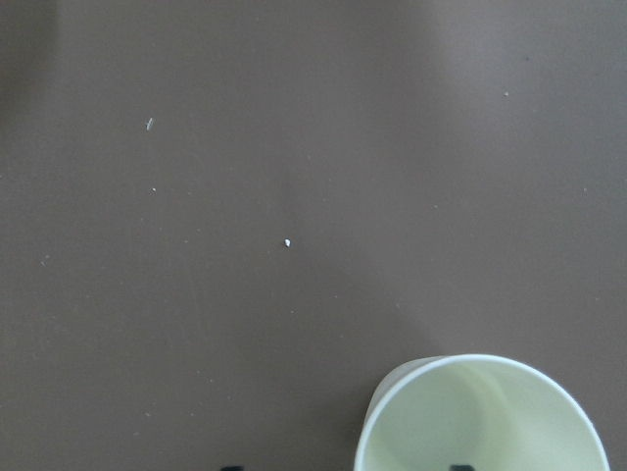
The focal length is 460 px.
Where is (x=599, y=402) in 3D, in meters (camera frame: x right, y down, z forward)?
(0.135, 0.078, 0.215)

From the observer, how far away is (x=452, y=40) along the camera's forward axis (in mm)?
246

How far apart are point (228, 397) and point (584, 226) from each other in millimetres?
196

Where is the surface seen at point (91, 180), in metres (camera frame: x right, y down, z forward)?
(-0.119, -0.031, 0.243)

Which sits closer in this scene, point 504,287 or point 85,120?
point 504,287

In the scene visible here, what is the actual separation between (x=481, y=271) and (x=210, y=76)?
0.177 meters

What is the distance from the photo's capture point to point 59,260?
0.778 feet

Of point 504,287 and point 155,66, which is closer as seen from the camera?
point 504,287

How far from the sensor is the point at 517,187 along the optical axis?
0.232 metres

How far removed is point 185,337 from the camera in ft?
0.749

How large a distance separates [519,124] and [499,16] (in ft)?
0.205

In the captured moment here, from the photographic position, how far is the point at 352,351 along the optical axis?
0.734 feet

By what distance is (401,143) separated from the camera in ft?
0.783

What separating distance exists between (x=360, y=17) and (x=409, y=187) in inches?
3.93

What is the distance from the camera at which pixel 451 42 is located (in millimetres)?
246

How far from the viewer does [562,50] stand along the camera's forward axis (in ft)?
0.796

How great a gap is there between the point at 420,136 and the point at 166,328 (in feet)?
0.536

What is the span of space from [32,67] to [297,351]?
0.216m

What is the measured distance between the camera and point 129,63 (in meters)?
0.253

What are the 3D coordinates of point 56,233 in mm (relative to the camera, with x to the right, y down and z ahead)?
(-136, -3, 239)
